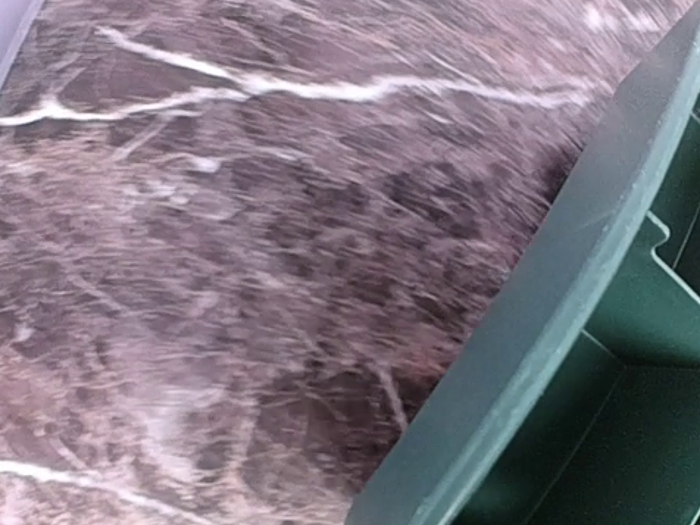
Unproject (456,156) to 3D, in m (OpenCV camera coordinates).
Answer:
(0.042, -0.042, 0.193)

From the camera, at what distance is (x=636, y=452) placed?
5.13 inches

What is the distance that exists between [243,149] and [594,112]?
0.150m

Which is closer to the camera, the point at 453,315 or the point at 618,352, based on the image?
the point at 618,352

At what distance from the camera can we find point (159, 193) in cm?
19.1

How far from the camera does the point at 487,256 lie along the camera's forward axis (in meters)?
0.185

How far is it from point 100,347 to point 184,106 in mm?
104

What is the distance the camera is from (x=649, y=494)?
0.114 m

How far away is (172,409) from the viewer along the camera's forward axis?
0.176m

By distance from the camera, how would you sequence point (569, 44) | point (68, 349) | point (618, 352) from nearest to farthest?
point (618, 352) < point (68, 349) < point (569, 44)

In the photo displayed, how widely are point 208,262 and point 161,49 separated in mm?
104

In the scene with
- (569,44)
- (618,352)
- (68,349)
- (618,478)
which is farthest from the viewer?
(569,44)

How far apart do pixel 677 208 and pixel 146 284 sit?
0.703 feet

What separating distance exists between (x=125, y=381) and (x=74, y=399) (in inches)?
1.00

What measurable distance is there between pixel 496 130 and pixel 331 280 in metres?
0.090

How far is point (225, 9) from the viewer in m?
0.208

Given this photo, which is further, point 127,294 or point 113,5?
point 113,5

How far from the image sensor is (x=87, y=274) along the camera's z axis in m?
0.186

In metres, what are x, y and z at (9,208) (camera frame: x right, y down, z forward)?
(-0.153, -0.027, 0.192)

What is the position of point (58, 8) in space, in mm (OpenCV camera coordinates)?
(-152, -136, 212)

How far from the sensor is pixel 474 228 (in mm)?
188

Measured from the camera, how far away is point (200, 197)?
0.625 feet
